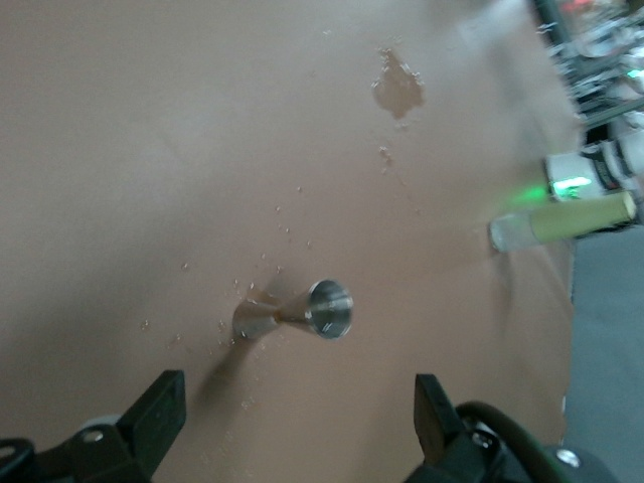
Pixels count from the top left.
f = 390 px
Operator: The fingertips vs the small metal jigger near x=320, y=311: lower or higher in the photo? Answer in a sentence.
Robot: In the photo, the fingertips appear lower than the small metal jigger near x=320, y=311.
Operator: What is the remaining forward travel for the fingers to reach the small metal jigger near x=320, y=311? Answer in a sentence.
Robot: The approach-axis offset between the TCP and the small metal jigger near x=320, y=311 is 15.4 centimetres.
